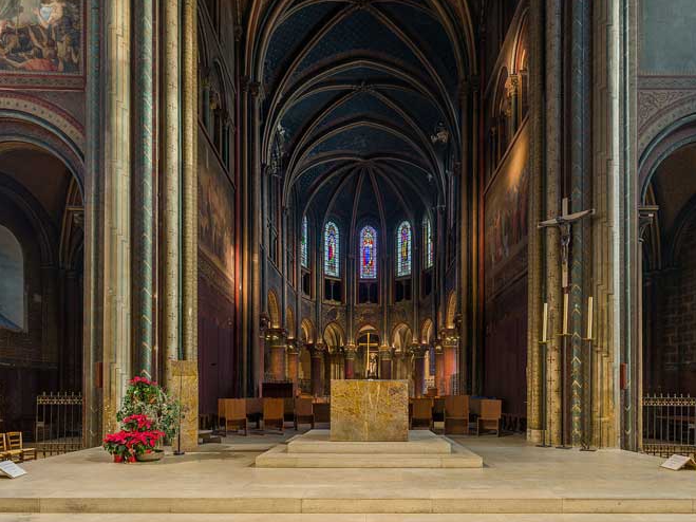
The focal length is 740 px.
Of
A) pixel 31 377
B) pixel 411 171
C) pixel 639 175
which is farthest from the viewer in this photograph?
pixel 411 171

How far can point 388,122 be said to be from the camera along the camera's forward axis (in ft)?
144

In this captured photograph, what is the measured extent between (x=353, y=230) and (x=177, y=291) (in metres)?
38.9

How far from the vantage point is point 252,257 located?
3050cm

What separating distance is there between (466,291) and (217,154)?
12.0 meters

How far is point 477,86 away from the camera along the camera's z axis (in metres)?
29.3

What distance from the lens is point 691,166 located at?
1956cm

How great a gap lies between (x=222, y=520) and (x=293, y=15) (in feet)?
94.7

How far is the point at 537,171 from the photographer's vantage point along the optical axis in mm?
16604

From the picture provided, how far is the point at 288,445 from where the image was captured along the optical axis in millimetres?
11661

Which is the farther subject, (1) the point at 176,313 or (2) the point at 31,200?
(2) the point at 31,200

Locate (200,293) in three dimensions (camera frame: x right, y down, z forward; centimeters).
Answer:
(-419, 92, 2127)

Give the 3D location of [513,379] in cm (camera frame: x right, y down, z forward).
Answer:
(502, 359, 2237)

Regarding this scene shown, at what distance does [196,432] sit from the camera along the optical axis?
549 inches

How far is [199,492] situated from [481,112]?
23.0 meters

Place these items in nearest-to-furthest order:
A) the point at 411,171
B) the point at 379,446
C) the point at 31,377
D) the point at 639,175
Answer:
the point at 379,446 < the point at 639,175 < the point at 31,377 < the point at 411,171

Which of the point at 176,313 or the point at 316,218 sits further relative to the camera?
the point at 316,218

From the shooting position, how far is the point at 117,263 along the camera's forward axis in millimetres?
14717

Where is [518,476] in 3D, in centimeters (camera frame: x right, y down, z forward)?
(234, 296, 1017)

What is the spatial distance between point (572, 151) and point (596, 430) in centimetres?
565

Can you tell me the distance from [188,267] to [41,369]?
7.22 meters

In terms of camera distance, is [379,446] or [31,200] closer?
[379,446]

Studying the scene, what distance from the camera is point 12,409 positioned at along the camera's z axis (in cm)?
2014
